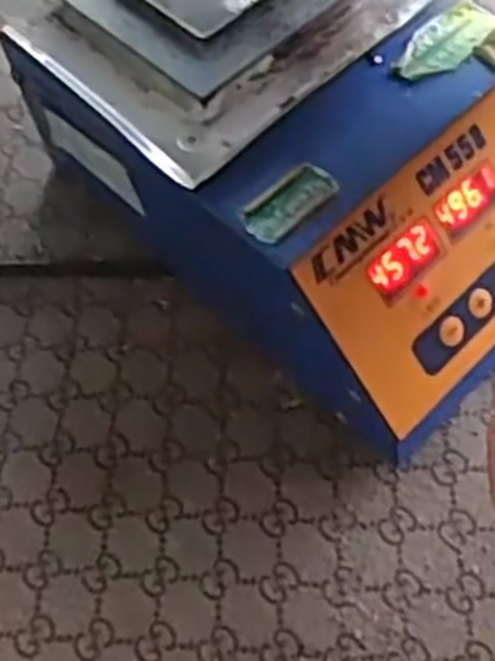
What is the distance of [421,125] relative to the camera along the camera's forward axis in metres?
0.356

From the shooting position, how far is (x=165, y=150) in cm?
34.9

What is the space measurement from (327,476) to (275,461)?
21mm

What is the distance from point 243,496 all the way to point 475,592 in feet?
0.295

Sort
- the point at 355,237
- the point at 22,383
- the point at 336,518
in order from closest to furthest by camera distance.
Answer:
1. the point at 355,237
2. the point at 336,518
3. the point at 22,383

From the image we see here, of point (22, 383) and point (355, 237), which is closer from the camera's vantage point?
point (355, 237)

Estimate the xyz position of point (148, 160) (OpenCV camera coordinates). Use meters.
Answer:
(-0.035, -0.060, 0.348)

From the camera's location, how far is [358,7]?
0.376m

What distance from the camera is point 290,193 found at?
342 mm

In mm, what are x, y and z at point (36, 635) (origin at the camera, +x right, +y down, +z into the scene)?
(-72, 103, 379)

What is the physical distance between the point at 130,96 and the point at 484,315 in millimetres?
155

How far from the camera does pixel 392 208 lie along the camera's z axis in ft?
1.145

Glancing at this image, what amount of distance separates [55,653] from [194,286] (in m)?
0.147

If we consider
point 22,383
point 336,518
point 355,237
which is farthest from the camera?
point 22,383

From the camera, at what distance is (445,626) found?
0.363 meters

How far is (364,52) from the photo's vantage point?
1.209 ft

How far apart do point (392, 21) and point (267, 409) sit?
161mm

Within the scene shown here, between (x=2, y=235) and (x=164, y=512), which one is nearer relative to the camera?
(x=164, y=512)

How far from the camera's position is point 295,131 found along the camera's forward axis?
352mm

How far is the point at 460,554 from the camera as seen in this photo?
373 millimetres

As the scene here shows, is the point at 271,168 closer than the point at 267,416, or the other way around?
the point at 271,168

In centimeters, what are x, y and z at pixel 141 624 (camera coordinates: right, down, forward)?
(-3.6, 10.0, 37.7)

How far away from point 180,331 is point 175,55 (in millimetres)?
119
